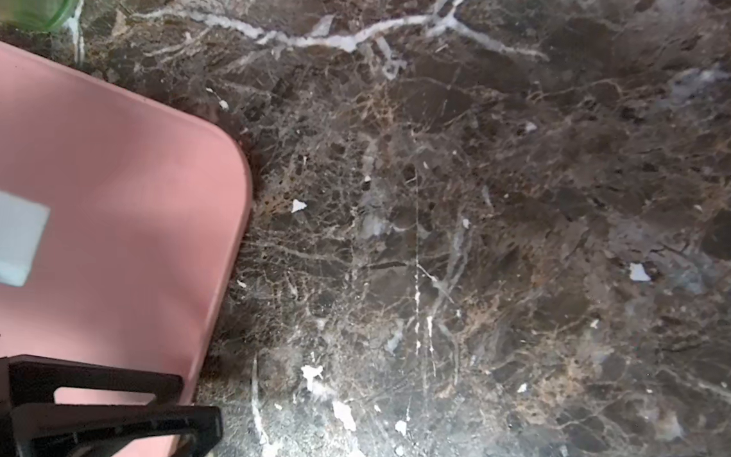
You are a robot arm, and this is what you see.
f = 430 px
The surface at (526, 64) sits 19.1 centimetres from the camera.
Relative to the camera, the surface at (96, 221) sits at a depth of 25.2 centimetres.
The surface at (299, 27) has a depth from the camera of 22.5 centimetres.
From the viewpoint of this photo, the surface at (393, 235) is 20.4 centimetres away.
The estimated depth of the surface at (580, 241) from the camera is 18.1 centimetres.
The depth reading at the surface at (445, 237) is 19.6 centimetres.
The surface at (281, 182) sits 22.4 centimetres from the camera.
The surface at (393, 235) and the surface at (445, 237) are 2.3 centimetres apart.
